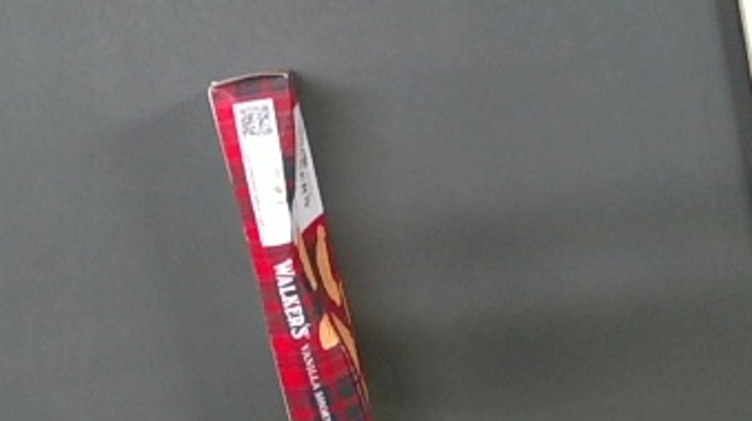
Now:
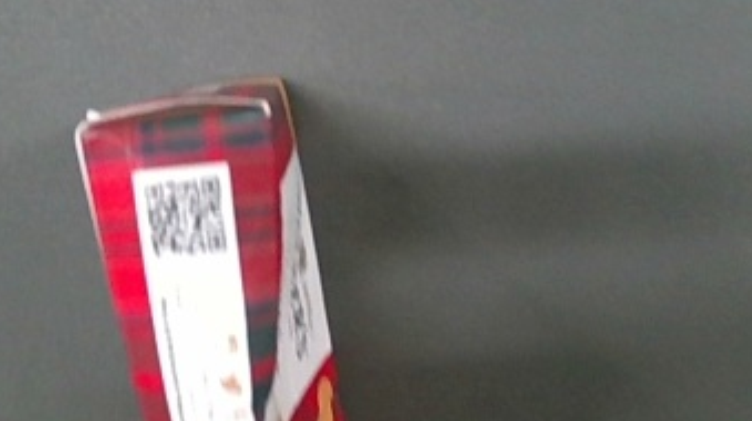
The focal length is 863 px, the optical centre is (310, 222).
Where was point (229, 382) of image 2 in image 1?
[276, 188]
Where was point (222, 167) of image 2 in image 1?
[269, 100]
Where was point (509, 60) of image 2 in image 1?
[406, 53]
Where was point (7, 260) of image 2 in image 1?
[148, 174]
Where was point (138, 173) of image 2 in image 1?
[235, 105]
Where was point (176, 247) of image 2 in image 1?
[252, 133]
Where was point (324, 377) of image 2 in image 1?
[320, 225]
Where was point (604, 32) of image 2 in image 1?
[454, 35]
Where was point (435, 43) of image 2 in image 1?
[368, 46]
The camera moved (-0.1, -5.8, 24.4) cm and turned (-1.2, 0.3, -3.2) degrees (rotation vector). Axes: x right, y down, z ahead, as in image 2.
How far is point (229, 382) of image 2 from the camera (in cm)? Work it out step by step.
Match in image 1: (276, 188)
Lens distortion: small
Corrected for the turn = (276, 188) rotated by (1.2, -0.3, 3.2) degrees = (274, 168)
Disparity in y = 168 - 382 = -214 px
Pixels from centre = 168 - 222 = -54 px
Depth = (focal length * move down - pixels from centre * move ahead) / disparity = (863 * (-5.8) - (-54) * 24.4) / (-214) = (-5005.4 - (-1317.6)) / (-214) = -3687.8 / (-214) = 17.2 cm
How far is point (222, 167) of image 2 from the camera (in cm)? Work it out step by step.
Match in image 1: (269, 100)
Lens distortion: small
Corrected for the turn = (269, 100) rotated by (1.2, -0.3, 3.2) degrees = (272, 79)
Disparity in y = 79 - 167 = -88 px
Pixels from centre = 79 - 222 = -143 px
Depth = (focal length * move down - pixels from centre * move ahead) / disparity = (863 * (-5.8) - (-143) * 24.4) / (-88) = (-5005.4 - (-3489.2)) / (-88) = -1516.2 / (-88) = 17.2 cm
